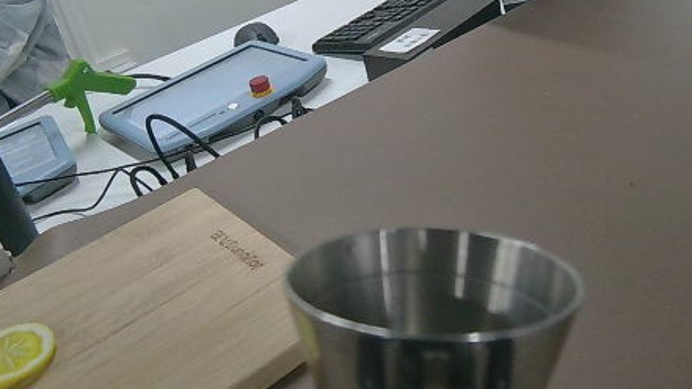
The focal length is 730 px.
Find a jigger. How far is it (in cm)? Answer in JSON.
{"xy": [432, 339], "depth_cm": 9.8}
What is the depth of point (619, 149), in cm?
58.2
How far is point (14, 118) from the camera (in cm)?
117.7
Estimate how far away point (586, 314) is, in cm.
43.4
